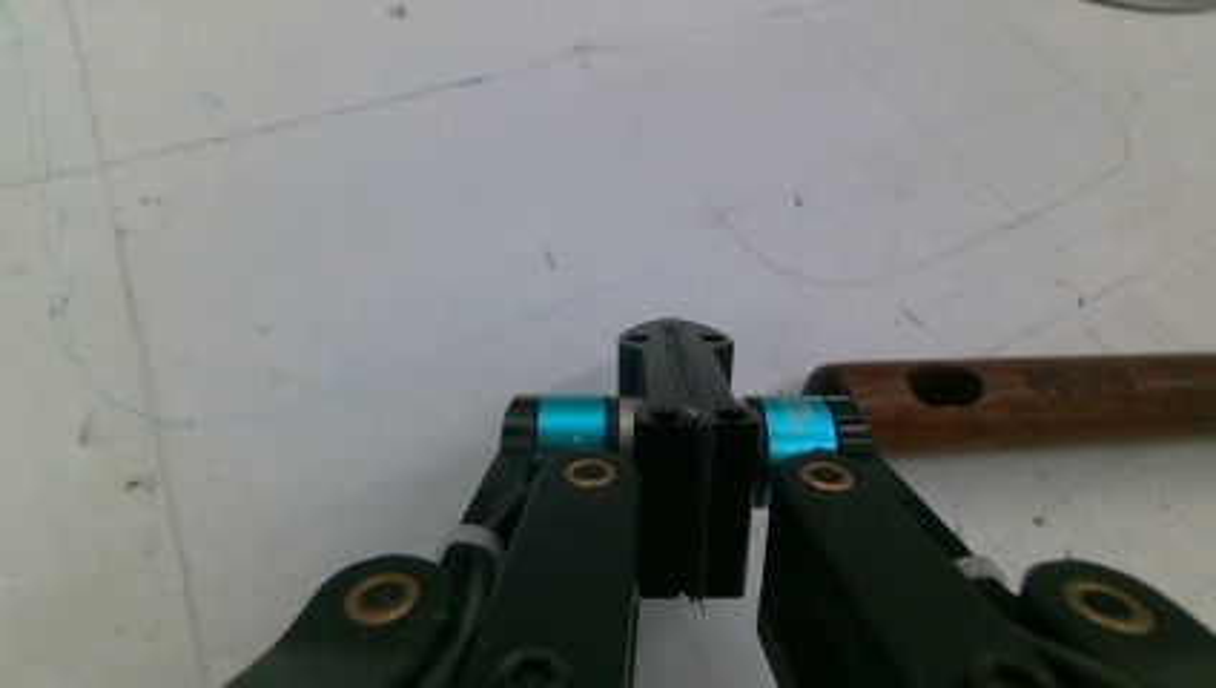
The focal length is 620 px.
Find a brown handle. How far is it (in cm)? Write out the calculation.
Pixel: (999, 402)
Edges: (1009, 358), (1011, 444)
Apparent size = sqrt((1011 - 1009)^2 + (444 - 358)^2) = 86 px
True size ≈ 1.6 cm
Distance from the camera = focal length * true size / apparent size = 620 * 1.6 / 86 = 11.5 cm
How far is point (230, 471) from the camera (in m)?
0.104
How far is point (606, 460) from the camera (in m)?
0.067
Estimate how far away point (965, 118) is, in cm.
18.1
